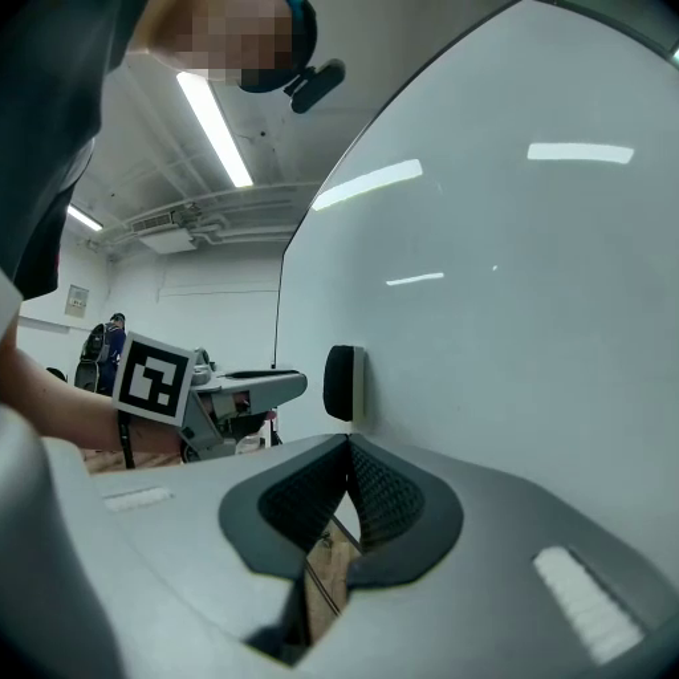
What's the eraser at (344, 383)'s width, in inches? 2.4 in
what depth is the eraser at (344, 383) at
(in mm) 282 mm
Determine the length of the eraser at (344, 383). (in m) 0.114 m
